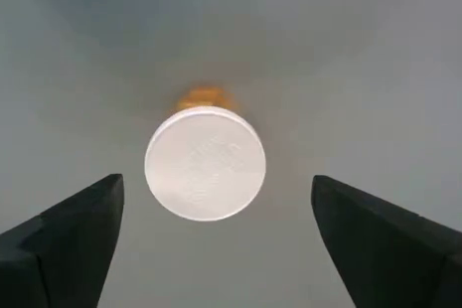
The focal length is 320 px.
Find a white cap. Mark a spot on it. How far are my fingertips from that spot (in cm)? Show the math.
Where the fingertips would meet: at (219, 188), depth ~ 11.0 cm
White cap: at (205, 165), depth ~ 11.2 cm
Forward = object depth - fingertip depth = 11.2 - 11.0 = 0.2 cm
Right of the fingertips ~ -0.5 cm
Down from the fingertips ~ -0.8 cm
Total distance = sqrt(forward**2 + right**2 + down**2) = sqrt(0.2**2 + (-0.5)**2 + (-0.8)**2) = 1.0 cm
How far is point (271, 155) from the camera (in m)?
0.19
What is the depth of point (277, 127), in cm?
18.6
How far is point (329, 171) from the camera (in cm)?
19.5
